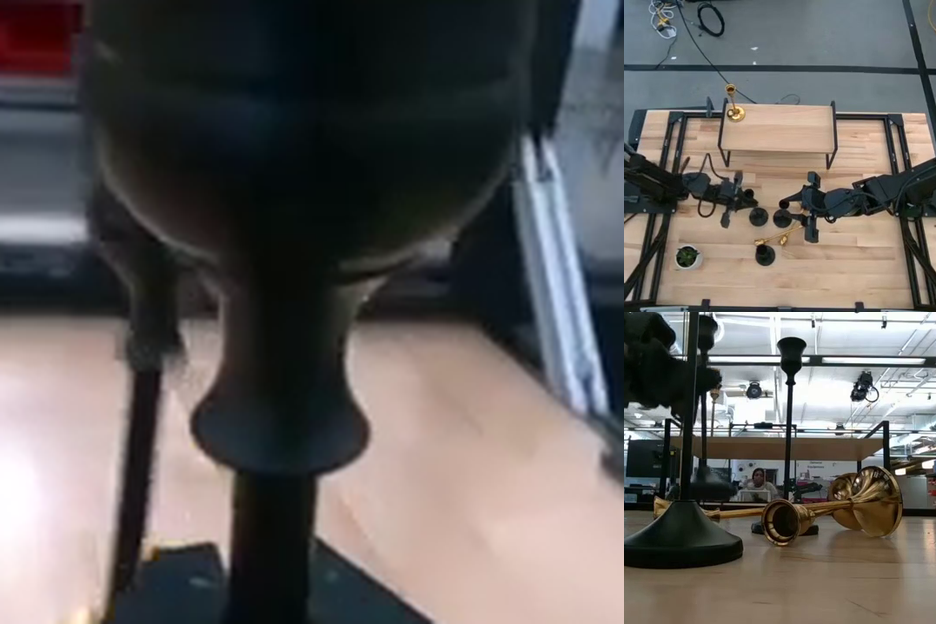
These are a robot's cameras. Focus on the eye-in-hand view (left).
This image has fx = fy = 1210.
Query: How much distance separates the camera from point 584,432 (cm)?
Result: 58.8
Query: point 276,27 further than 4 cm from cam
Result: Yep
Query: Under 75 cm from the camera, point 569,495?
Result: Yep
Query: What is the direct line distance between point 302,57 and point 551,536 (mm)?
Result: 433
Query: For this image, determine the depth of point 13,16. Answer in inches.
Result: 166.8
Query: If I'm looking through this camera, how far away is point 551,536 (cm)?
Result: 48.3
